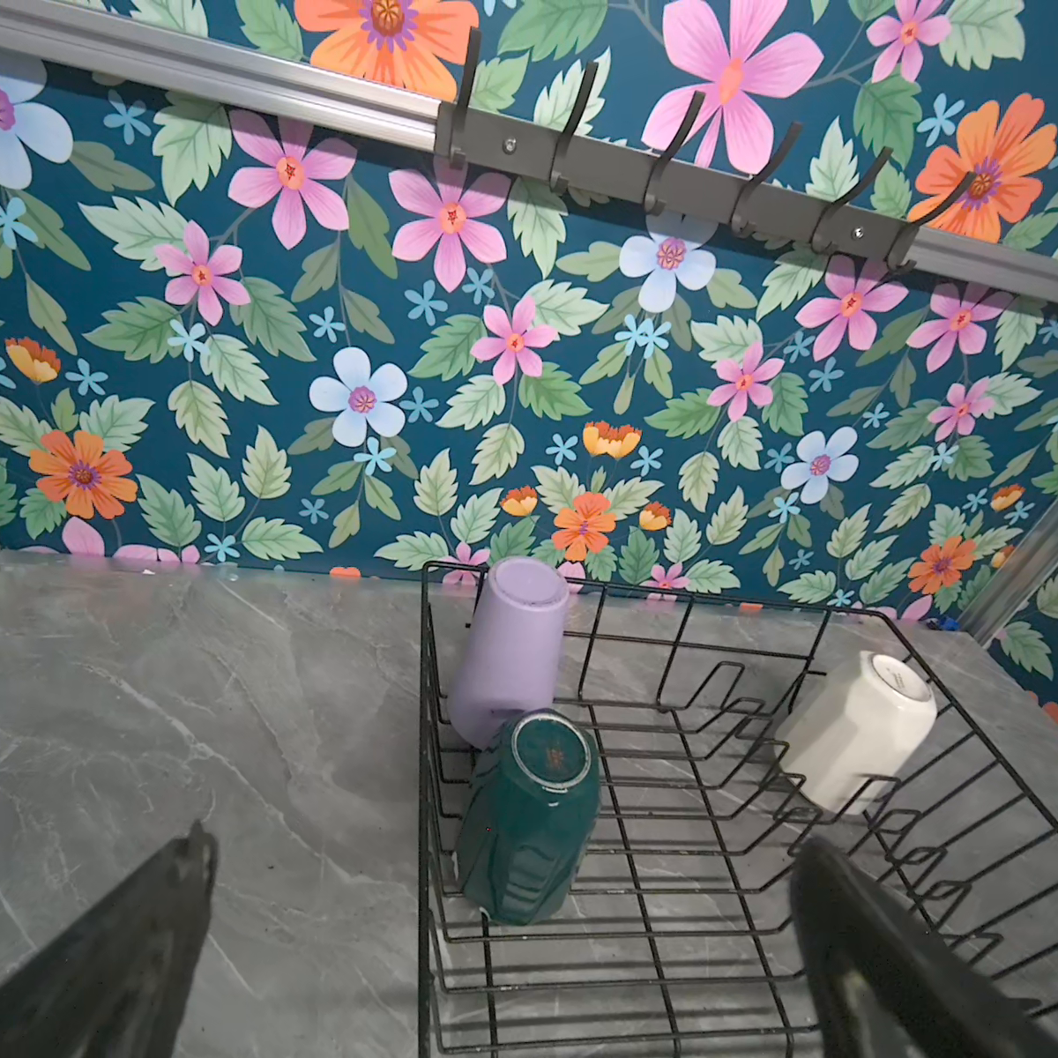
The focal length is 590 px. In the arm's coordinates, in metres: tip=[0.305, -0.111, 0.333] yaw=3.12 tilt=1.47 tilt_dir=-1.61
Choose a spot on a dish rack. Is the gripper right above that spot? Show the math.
Dish rack: pixel (661, 967)
Going straight down, the gripper lands: below the image
Offset right in the image ≈ 0.183 m
Offset up in the image ≈ 0.135 m
Image right, in the arm's axes = (cos(yaw), sin(yaw)) = (cos(3.12), sin(3.12)) = (-1.000, 0.022)
Image up, in the arm's axes = (-sin(yaw), cos(yaw)) = (-0.022, -1.000)
Move = offset right × image right + offset up × image up = 0.183 × (-1.000, 0.022) + 0.135 × (-0.022, -1.000) = (-0.186, -0.131) m
Target = tip + move = (0.305, -0.111) + (-0.186, -0.131) = (0.119, -0.242) m
Distance to move = √((-0.186)² + (-0.131)²) = 0.228 m
Lined up (within 0.02 m)? 0.228 ≥ 0.02, so no
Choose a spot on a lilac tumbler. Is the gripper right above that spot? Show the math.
Lilac tumbler: pixel (509, 670)
Going straight down, the gripper lands: below the image
Offset right in the image ≈ 0.055 m
Offset up in the image ≈ 0.260 m
Image right, in the arm's axes = (cos(yaw), sin(yaw)) = (cos(3.12), sin(3.12)) = (-1.000, 0.022)
Image up, in the arm's axes = (-sin(yaw), cos(yaw)) = (-0.022, -1.000)
Move = offset right × image right + offset up × image up = 0.055 × (-1.000, 0.022) + 0.260 × (-0.022, -1.000) = (-0.061, -0.259) m
Target = tip + move = (0.305, -0.111) + (-0.061, -0.259) = (0.244, -0.370) m
Distance to move = √((-0.061)² + (-0.259)²) = 0.266 m
Lined up (within 0.02 m)? 0.266 ≥ 0.02, so no
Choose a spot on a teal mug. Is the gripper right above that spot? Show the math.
Teal mug: pixel (532, 809)
Going straight down, the gripper lands: below the image
Offset right in the image ≈ 0.062 m
Offset up in the image ≈ 0.144 m
Image right, in the arm's axes = (cos(yaw), sin(yaw)) = (cos(3.12), sin(3.12)) = (-1.000, 0.022)
Image up, in the arm's axes = (-sin(yaw), cos(yaw)) = (-0.022, -1.000)
Move = offset right × image right + offset up × image up = 0.062 × (-1.000, 0.022) + 0.144 × (-0.022, -1.000) = (-0.065, -0.143) m
Target = tip + move = (0.305, -0.111) + (-0.065, -0.143) = (0.240, -0.254) m
Distance to move = √((-0.065)² + (-0.143)²) = 0.157 m
Lined up (within 0.02 m)? 0.157 ≥ 0.02, so no
